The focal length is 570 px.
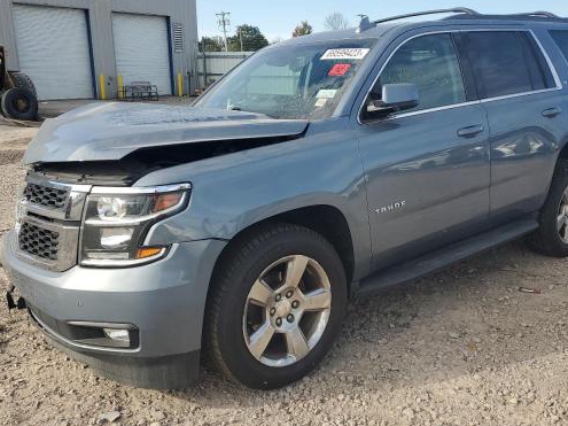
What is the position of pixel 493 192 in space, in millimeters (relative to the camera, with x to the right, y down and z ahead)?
(1513, -149, 4044)

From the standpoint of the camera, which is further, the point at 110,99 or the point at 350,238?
the point at 110,99

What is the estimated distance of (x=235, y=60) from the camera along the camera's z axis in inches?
1178

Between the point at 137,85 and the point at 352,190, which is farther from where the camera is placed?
the point at 137,85

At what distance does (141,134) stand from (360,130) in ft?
4.10

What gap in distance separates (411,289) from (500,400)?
4.89 ft

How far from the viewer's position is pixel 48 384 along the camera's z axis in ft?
10.6

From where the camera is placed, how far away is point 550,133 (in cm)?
441

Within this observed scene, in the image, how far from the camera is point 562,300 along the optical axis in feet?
13.4

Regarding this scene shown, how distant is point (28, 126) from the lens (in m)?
14.9

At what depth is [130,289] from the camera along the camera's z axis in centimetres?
255

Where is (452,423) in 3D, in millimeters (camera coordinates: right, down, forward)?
(828, 1030, 2780)

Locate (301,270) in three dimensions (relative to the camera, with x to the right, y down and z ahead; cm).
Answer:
(9, 30, 304)

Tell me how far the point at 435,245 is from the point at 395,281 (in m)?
0.53

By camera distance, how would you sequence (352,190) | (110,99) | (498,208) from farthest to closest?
(110,99) → (498,208) → (352,190)

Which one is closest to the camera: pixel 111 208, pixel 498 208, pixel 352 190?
pixel 111 208

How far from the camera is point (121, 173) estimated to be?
108 inches

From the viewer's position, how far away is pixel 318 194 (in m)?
3.02

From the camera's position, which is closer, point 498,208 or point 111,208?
point 111,208

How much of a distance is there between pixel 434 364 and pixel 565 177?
2.29 meters

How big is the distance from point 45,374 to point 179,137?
1.62 m

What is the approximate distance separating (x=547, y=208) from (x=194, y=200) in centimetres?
326

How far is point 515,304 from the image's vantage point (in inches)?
160
